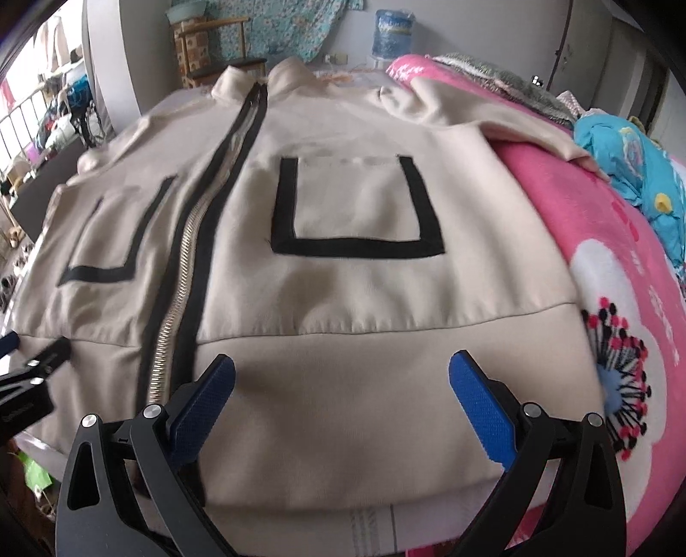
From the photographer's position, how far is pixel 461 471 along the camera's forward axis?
0.093m

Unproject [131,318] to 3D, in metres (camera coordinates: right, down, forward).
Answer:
(-0.134, 0.022, 0.130)

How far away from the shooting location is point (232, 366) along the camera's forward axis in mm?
107

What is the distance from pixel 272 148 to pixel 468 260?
0.212m

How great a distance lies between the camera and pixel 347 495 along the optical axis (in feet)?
0.295

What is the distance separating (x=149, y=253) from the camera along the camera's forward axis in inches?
6.30

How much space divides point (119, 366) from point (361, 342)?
145 millimetres

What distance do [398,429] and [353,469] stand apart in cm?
2.8

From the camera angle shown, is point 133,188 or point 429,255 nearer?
point 429,255

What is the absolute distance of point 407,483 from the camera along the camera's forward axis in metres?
0.092

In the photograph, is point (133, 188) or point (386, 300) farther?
point (133, 188)

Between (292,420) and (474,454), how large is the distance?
9.0 centimetres

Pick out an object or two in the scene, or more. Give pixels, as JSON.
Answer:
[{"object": "pink floral blanket", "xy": [600, 266]}]

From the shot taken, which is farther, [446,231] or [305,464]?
[446,231]

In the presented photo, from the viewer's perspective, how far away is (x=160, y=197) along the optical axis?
0.196m

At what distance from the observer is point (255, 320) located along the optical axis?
4.91 inches

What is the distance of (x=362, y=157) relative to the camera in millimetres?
231

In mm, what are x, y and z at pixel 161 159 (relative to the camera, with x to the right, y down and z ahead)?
(-216, -150, 240)
